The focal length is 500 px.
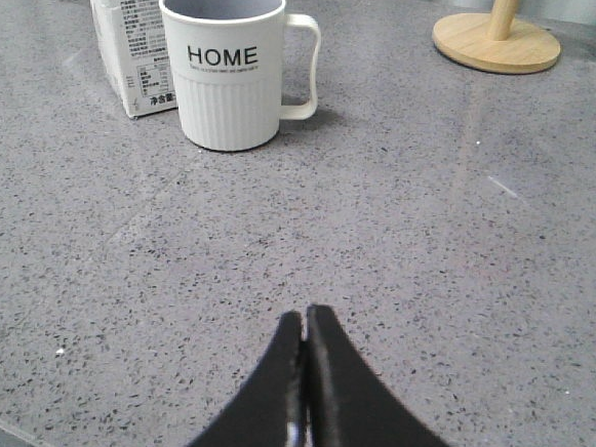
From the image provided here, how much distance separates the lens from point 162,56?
0.372 meters

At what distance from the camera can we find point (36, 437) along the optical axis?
0.203 m

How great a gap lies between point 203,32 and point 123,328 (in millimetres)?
171

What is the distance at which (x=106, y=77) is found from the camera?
0.462 m

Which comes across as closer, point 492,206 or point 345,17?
point 492,206

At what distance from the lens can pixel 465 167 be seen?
349 millimetres

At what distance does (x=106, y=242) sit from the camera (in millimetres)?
288

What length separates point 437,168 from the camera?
349 millimetres

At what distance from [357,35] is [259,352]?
0.417 meters

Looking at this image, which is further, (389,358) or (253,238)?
(253,238)

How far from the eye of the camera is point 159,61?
372 millimetres

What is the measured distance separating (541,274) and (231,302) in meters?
0.166

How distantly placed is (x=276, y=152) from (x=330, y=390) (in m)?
0.292

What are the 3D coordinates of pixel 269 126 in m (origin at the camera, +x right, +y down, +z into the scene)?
(-0.021, -0.069, 0.358)

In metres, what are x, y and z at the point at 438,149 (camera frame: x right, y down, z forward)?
(0.104, -0.055, 0.368)

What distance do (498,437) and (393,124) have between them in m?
0.252

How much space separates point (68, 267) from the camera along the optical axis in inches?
10.75

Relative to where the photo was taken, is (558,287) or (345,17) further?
(345,17)

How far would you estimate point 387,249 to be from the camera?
0.934 ft

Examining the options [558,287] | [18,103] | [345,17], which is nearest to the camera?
[558,287]

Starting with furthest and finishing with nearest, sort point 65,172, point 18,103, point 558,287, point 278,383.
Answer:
point 18,103
point 65,172
point 558,287
point 278,383

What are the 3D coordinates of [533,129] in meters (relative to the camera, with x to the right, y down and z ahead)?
(0.183, -0.073, 0.388)

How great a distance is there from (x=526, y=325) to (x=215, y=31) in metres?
0.231
